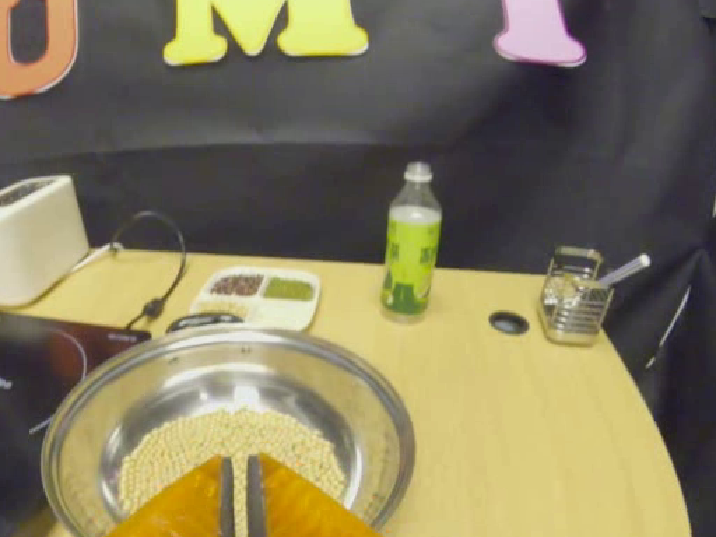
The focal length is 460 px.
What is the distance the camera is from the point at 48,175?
0.727 metres

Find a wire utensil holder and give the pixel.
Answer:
(574,292)

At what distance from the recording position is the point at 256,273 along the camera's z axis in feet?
2.088

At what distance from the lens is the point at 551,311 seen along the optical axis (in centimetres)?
54.0

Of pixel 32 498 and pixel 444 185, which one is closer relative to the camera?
pixel 32 498

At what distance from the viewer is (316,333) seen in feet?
1.747

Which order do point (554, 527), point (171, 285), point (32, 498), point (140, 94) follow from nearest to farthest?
point (32, 498) → point (554, 527) → point (171, 285) → point (140, 94)

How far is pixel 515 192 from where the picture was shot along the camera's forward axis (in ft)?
2.557

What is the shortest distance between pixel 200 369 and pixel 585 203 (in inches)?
29.64

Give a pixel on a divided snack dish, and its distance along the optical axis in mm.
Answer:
(255, 297), 578 mm

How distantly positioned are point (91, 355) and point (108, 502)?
0.175m

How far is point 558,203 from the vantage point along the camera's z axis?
2.574 ft

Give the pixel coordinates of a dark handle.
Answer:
(203,320)

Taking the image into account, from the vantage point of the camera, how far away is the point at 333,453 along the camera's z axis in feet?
1.158

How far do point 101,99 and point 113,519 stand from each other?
2.556ft

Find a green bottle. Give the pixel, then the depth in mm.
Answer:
[411, 259], 523 mm

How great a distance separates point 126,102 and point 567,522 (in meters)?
0.921

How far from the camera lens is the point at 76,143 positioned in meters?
0.708

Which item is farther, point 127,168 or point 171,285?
point 127,168

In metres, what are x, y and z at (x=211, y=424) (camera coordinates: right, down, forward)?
(-0.122, 0.156, 0.356)

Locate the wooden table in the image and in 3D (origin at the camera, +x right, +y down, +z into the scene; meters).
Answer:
(551, 499), at (0.182, 0.213, 0.313)

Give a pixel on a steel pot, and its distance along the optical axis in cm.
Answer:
[230,395], 37.6 cm

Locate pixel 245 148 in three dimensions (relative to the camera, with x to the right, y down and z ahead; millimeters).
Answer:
(-189, -241, 748)
